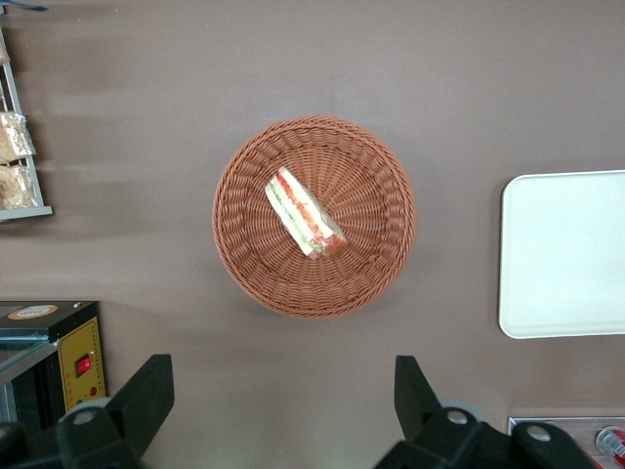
(1) Estimate how much forward motion is left before the fingertips come level with the sandwich. (in metres) Reply in plain English.
Solution: Estimated 0.344 m.
(2) Estimate how much forward motion is left before the fingertips come level with the basket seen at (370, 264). (in metres) Reply in plain English.
Solution: Estimated 0.421 m.
(3) What's the vertical misalignment between the gripper heading and the sandwich, seen in the wrist cam? (in metres) Reply in plain English.
Solution: Target offset 0.029 m up.
(4) How far is the basket displaced sideways from the gripper fingers? (in metres) Reply in plain English.
Solution: Maybe 0.101 m right.
(5) how far is the sandwich off the gripper centerline, left or right? (in metres) Reply in plain English.
Solution: For the sandwich: 0.001 m right.
